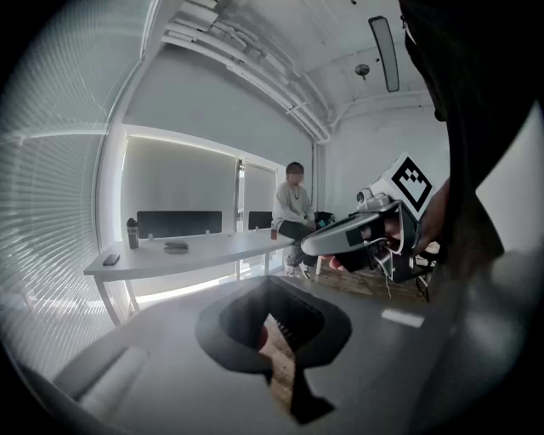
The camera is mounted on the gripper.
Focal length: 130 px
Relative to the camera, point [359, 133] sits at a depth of 8.9ft.
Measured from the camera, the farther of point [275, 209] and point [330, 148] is point [330, 148].
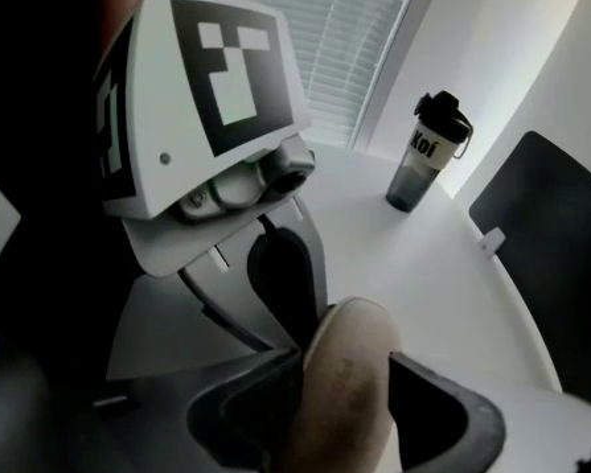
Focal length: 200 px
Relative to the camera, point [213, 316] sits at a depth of 0.4ft.
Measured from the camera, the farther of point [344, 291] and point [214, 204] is point [344, 291].
